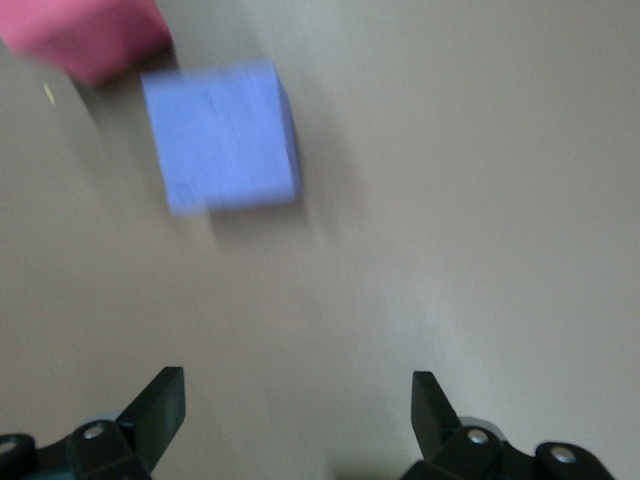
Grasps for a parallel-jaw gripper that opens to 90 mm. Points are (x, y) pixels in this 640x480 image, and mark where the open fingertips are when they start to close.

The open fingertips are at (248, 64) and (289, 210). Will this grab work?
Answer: Yes

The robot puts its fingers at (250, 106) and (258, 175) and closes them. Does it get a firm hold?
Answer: No

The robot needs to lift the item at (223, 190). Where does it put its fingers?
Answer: [[225, 65], [248, 216]]

